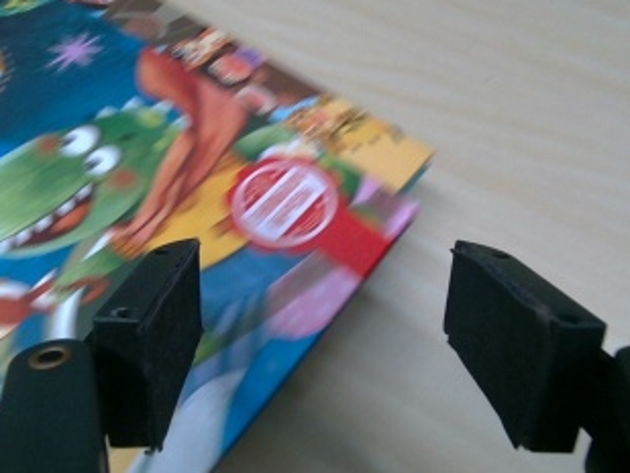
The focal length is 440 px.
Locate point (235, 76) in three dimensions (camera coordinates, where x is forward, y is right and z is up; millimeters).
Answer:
(179, -33, 66)

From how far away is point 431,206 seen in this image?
0.619 ft

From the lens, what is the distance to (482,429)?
145 millimetres

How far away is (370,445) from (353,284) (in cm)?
5.2

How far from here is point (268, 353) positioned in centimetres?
12.3

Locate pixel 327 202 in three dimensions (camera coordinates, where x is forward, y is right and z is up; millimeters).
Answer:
(149, 4, 11)

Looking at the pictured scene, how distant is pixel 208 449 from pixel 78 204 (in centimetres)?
9.4

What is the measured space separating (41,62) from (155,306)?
169 mm

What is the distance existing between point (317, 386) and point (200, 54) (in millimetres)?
142

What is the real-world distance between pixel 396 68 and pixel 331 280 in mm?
147

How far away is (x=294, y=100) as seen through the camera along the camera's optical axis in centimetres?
17.3

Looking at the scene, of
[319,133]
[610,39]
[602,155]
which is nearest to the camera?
[319,133]

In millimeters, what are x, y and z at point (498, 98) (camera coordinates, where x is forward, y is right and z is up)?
(224, 89, 67)

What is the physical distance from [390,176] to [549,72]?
0.14 metres

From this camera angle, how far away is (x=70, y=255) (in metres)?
0.13

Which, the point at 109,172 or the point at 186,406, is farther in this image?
the point at 109,172

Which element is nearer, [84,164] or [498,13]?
[84,164]

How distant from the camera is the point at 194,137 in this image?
0.530 ft

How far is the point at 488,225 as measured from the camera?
0.18 meters

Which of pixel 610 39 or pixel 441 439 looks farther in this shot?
pixel 610 39

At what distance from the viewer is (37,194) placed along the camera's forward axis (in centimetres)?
14.5

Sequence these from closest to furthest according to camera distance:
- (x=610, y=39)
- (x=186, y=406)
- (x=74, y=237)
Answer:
(x=186, y=406)
(x=74, y=237)
(x=610, y=39)

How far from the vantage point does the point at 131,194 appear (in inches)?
5.79
